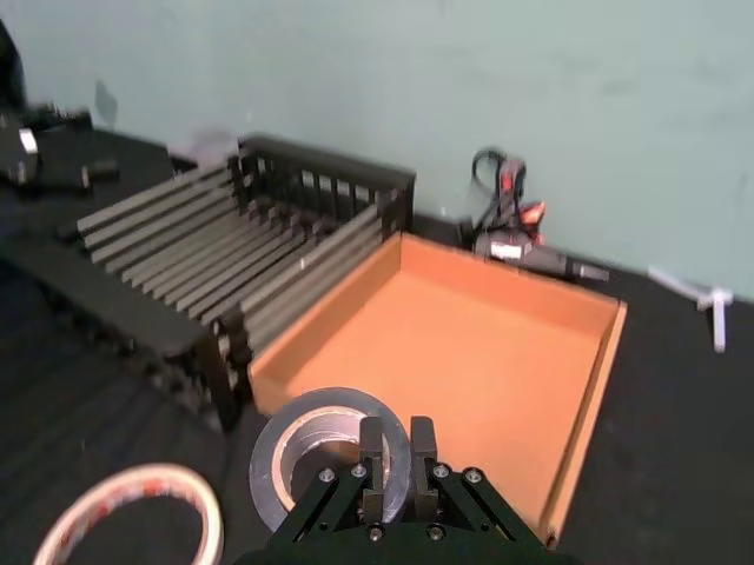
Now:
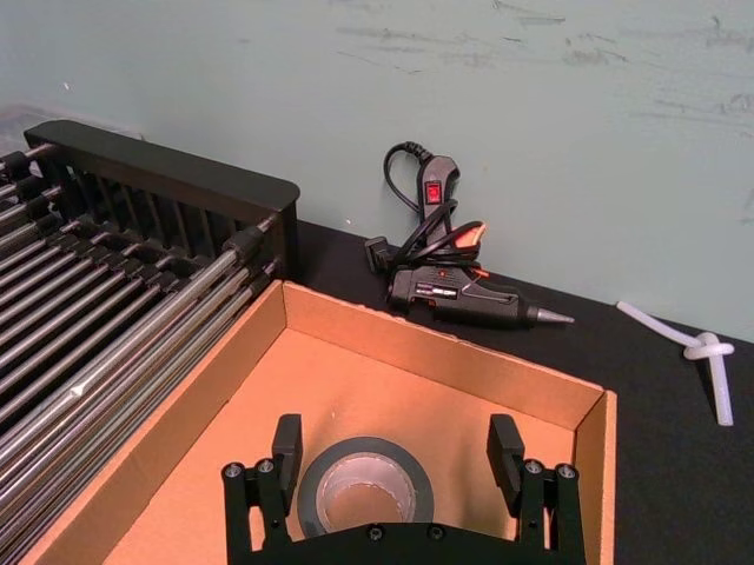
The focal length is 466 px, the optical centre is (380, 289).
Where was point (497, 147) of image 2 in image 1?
[555, 151]
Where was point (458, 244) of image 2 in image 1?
[524, 220]
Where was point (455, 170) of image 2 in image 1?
[523, 167]
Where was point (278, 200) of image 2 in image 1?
[403, 180]
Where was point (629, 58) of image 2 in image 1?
[646, 88]
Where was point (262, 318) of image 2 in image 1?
[387, 257]
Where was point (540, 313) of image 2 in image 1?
[582, 268]
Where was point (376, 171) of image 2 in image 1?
[466, 172]
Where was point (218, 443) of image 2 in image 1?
[358, 327]
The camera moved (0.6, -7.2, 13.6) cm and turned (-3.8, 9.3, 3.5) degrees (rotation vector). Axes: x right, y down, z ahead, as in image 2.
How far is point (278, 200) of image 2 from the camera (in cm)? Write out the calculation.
In image 1: (403, 180)
Lens distortion: small
Without the rotation = (403, 180) rotated by (3.8, -9.3, -3.5) degrees = (319, 147)
Disparity in y = 147 - 200 = -53 px
Pixels from centre = 147 - 289 = -142 px
Depth = (focal length · move down - pixels from centre · move ahead) / disparity = (466 · (-7.2) - (-142) · 13.6) / (-53) = (-3355.2 - (-1931.2)) / (-53) = -1424 / (-53) = 26.9 cm
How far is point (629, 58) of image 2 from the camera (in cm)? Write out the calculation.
In image 1: (646, 88)
Lens distortion: small
Without the rotation = (646, 88) rotated by (3.8, -9.3, -3.5) degrees = (547, 53)
Disparity in x = 547 - 629 = -82 px
Pixels from centre = 547 - 380 = 167 px
Depth = (focal length · move right - pixels from centre · move ahead) / disparity = (466 · 0.6 - 167 · 13.6) / (-82) = (279.6 - 2271.2) / (-82) = -1991.6 / (-82) = 24.3 cm
